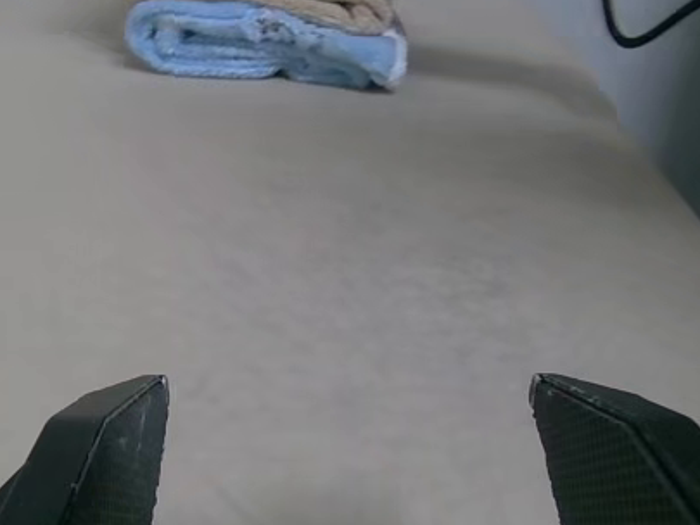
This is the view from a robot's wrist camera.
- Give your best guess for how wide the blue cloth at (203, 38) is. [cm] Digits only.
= 3.6
